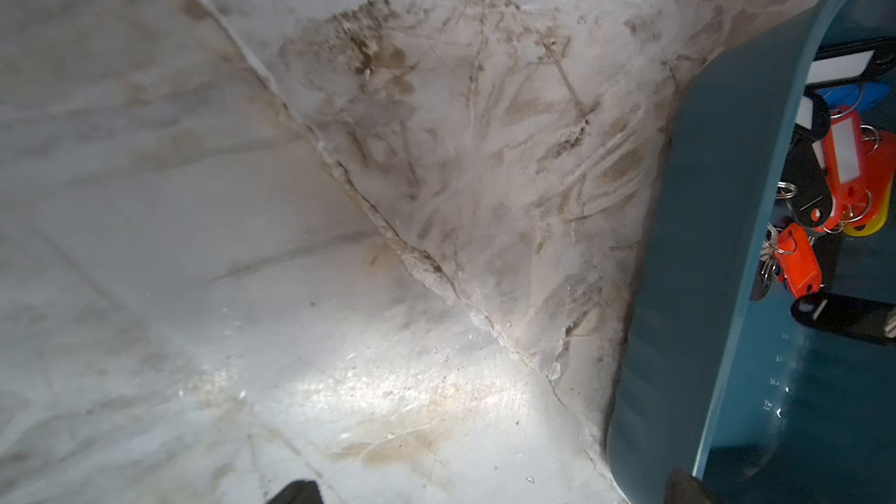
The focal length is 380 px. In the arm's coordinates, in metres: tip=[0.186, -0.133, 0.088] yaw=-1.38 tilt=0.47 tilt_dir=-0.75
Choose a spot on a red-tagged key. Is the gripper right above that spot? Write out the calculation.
Red-tagged key: at (797, 259)
Spot straight below the gripper: (428, 370)
Gap right in the picture ≈ 0.201 m
Gap up in the picture ≈ 0.037 m
Picture right, in the arm's axes = (cos(yaw), sin(yaw)) = (cos(-1.38), sin(-1.38)) = (0.190, -0.982)
Picture up, in the arm's axes = (-sin(yaw), cos(yaw)) = (0.982, 0.190)
Move = gap right × picture right + gap up × picture up = 0.201 × (0.190, -0.982) + 0.037 × (0.982, 0.190) = (0.075, -0.190) m
Goal = tip + move = (0.186, -0.133) + (0.075, -0.190) = (0.261, -0.323) m
Length of the move = √(0.075² + (-0.190)²) = 0.204 m
Lined up (within 0.02 m)? 0.204 ≥ 0.02, so no
